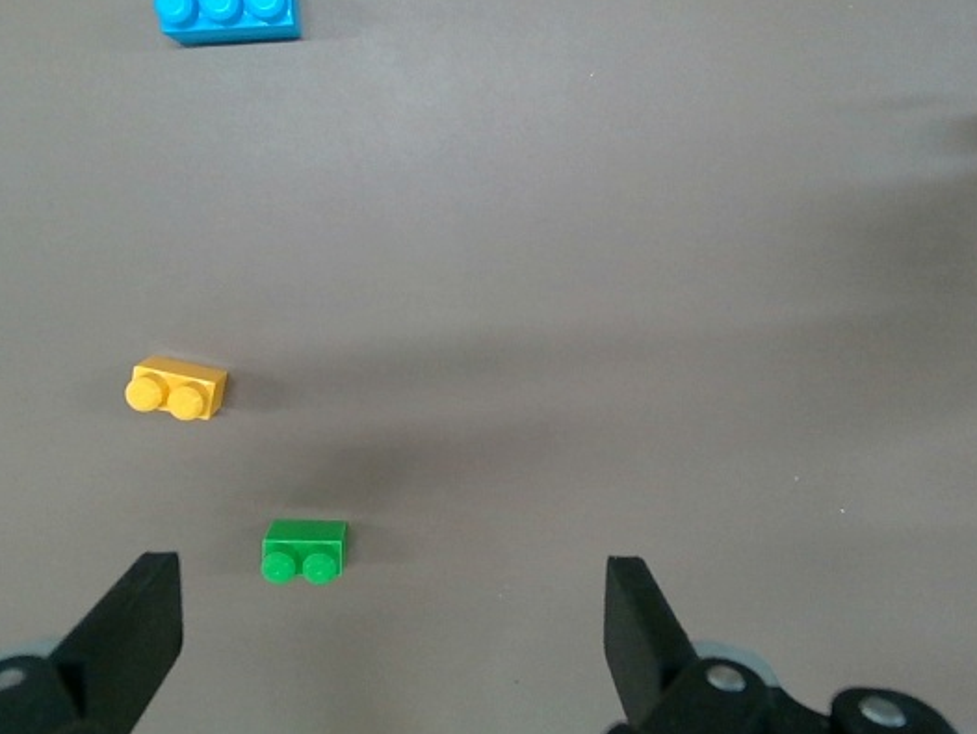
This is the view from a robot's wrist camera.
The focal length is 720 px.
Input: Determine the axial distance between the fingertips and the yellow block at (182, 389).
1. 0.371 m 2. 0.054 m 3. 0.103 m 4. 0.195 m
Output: 1.
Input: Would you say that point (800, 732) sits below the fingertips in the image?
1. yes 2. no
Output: 1.
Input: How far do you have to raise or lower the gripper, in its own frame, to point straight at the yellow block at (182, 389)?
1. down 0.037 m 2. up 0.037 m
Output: 1.
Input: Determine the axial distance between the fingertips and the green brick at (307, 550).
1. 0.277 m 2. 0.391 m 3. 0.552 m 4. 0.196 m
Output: 2.
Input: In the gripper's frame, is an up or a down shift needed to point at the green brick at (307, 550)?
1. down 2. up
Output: 1.
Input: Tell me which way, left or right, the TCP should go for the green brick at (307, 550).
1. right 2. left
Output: 2.
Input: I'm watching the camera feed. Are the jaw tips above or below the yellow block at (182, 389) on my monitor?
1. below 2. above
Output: 1.
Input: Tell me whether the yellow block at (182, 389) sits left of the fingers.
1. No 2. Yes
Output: 2.
